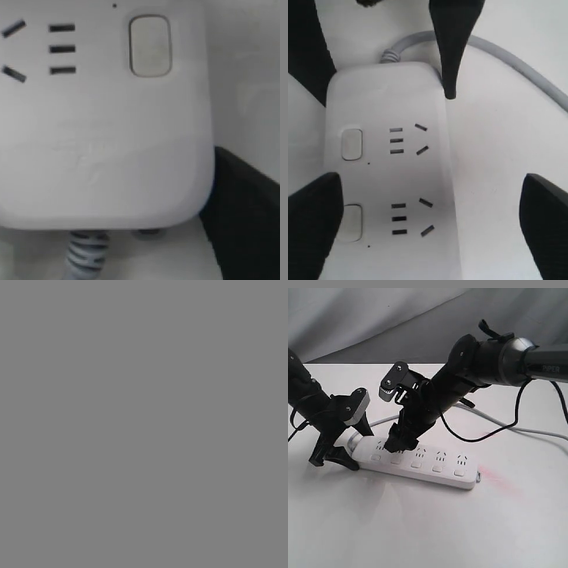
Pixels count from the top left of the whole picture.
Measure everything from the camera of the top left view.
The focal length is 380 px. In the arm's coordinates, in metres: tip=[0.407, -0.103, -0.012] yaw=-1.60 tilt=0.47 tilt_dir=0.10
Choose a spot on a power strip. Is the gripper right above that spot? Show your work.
Power strip: at (87, 114)
Where the gripper would land: (91, 189)
Offset right in the image ≈ -0.001 m
Offset up in the image ≈ 0.023 m
Image right, in the arm's axes = (cos(yaw), sin(yaw)) = (cos(-1.60), sin(-1.60)) = (-0.029, -1.000)
Image up, in the arm's axes = (-sin(yaw), cos(yaw)) = (1.000, -0.029)
Move = offset right · image right + offset up · image up = -0.001 · (-0.029, -1.000) + 0.023 · (1.000, -0.029) = (0.023, 0.000) m
Target = tip + move = (0.407, -0.103) + (0.023, 0.000) = (0.430, -0.103) m
Distance to move = √(0.023² + 0.000²) = 0.023 m
Lined up (within 0.02 m)? 0.023 ≥ 0.02, so no
